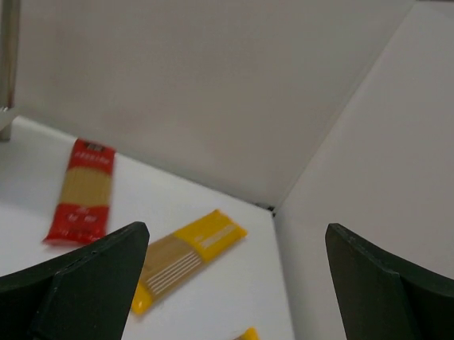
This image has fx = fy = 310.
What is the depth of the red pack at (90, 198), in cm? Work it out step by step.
True span ≈ 7.7 cm
Endpoints: (62, 190), (108, 204)
Span in the image = √((108 - 62)² + (204 - 190)²) = 48 px
Depth = focal length · true span / span in the image = 310 · 7.7 / 48 = 49.7 cm
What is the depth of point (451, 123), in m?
0.415
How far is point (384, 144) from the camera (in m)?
0.528
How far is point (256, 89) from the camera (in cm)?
67.7
